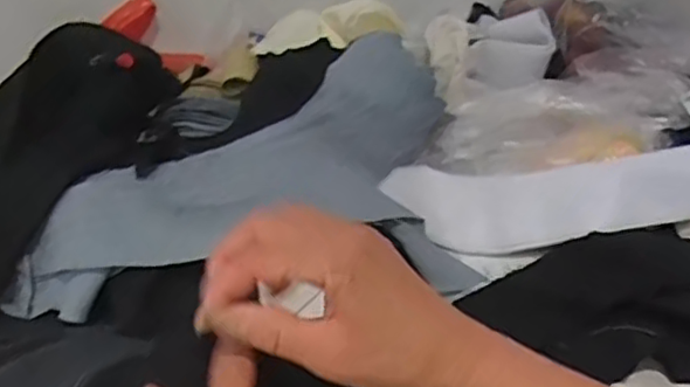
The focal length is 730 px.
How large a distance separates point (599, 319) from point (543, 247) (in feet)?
0.24

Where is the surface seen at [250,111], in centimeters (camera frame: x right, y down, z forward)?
(-8.0, -7.0, 62.8)

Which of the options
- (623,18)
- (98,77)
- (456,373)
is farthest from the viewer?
(623,18)

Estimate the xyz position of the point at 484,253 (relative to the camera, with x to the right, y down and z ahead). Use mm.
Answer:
(109, 47, 572)

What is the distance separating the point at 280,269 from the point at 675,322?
1.086 ft

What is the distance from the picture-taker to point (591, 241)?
1.787 ft

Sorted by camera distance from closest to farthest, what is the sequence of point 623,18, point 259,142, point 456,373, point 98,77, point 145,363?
point 456,373
point 145,363
point 259,142
point 98,77
point 623,18

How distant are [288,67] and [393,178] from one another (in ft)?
0.45

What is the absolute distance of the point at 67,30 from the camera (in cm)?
58.9

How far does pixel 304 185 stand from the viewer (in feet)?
1.70

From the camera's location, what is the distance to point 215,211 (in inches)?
20.24

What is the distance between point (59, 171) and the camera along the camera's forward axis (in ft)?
1.80

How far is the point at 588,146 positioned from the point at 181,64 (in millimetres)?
358

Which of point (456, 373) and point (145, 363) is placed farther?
point (145, 363)

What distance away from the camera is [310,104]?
590 millimetres

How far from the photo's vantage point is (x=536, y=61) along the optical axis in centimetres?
65.8

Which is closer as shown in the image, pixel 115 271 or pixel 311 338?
pixel 311 338

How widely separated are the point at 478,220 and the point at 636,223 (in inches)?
4.72

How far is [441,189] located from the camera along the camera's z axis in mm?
586

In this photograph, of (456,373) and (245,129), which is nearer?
(456,373)

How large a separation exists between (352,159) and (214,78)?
0.15m

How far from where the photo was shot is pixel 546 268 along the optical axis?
1.718ft

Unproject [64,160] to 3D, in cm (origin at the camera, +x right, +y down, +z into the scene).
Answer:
(-21.0, -2.5, 55.3)
